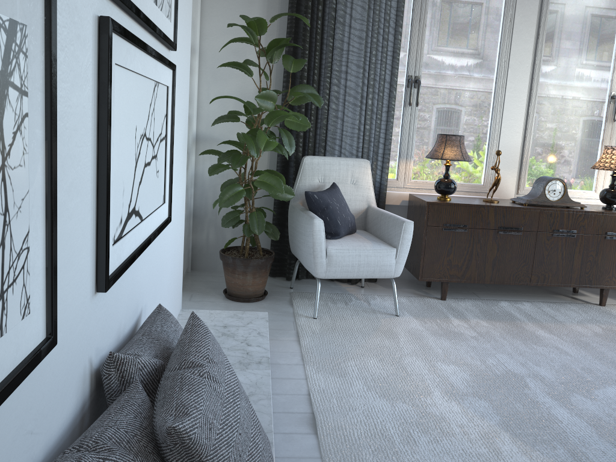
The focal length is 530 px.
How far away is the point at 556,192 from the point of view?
3.27m

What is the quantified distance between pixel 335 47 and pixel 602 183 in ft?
6.87

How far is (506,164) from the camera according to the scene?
11.9 feet

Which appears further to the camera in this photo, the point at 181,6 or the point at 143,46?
the point at 181,6

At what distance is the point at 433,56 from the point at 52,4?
311 cm

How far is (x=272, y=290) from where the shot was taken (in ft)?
10.6

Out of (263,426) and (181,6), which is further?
(181,6)

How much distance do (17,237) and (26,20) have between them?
0.86ft

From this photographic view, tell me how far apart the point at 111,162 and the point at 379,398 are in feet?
4.58

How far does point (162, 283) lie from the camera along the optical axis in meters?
1.83

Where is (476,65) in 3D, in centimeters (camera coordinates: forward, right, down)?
(354, 112, -96)

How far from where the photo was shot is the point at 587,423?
1.91 metres

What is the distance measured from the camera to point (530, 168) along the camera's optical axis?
12.1 feet

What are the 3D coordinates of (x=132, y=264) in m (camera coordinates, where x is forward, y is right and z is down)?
(1.36, -0.45, 0.14)

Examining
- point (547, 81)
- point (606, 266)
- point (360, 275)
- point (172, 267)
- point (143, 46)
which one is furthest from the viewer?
point (547, 81)

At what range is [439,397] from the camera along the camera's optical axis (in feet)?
6.66

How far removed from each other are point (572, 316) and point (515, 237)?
1.83 feet

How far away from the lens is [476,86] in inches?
140

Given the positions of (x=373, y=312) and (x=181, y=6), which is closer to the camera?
(x=181, y=6)

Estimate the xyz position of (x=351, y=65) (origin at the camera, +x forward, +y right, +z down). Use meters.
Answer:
(3.30, 0.27, -0.89)

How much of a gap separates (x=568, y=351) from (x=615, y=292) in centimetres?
148

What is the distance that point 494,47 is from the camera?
3529 mm

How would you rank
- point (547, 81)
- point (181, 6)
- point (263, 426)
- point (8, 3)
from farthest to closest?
1. point (547, 81)
2. point (181, 6)
3. point (263, 426)
4. point (8, 3)
